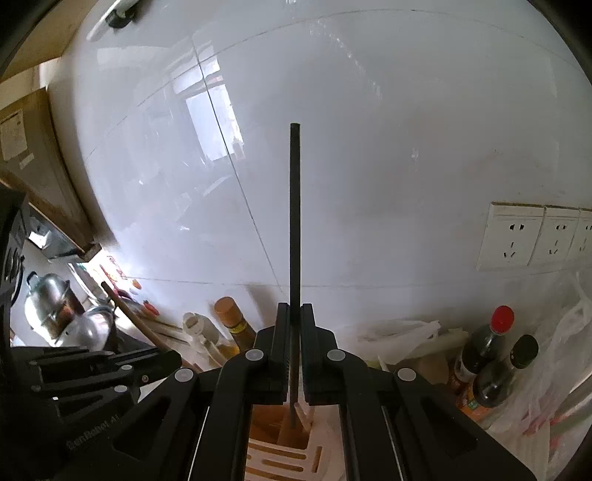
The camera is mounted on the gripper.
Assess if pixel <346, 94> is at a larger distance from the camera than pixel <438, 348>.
Nope.

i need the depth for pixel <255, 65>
5.9 in.

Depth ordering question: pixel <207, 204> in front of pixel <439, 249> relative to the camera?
Nope.

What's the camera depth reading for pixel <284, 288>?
12.5 in.

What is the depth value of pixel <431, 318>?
10.9 in.

